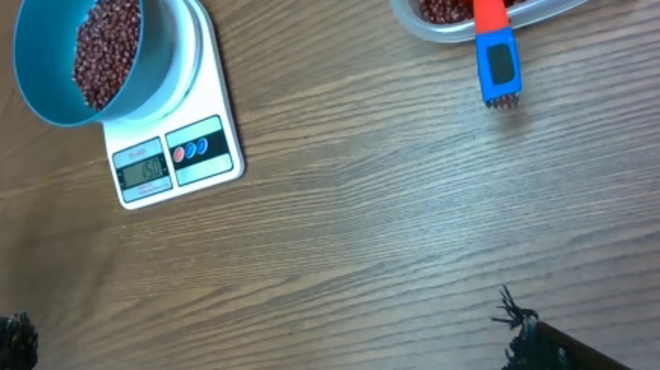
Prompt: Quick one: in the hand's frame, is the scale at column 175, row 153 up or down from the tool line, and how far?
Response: Move 4.8 inches down.

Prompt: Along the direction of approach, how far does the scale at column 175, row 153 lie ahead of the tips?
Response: The scale at column 175, row 153: 14.9 inches.

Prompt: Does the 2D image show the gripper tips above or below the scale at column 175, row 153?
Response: The gripper tips appear below the scale at column 175, row 153 in the 2D image.

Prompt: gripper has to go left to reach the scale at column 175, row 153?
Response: yes

